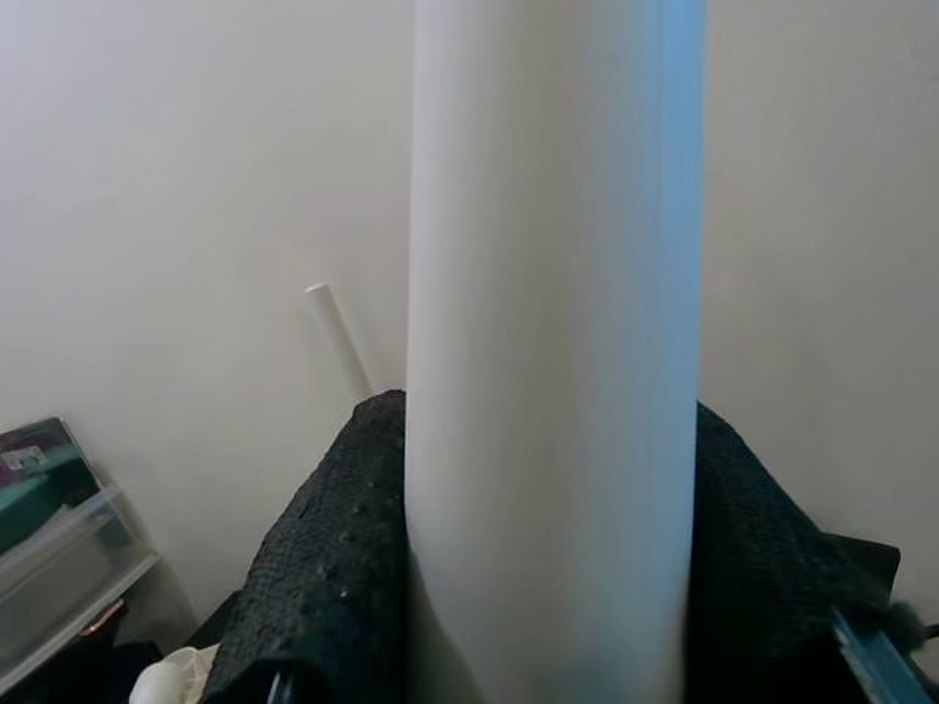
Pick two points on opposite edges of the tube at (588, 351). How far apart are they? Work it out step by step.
Physical size ~ 3.1 cm
Edges: (408, 348), (697, 353)
Size in pixels = sqrt((697 - 408)**2 + (353 - 348)**2) = 289 px
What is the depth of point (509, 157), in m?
0.06
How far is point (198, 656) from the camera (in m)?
0.68
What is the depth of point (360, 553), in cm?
5.8
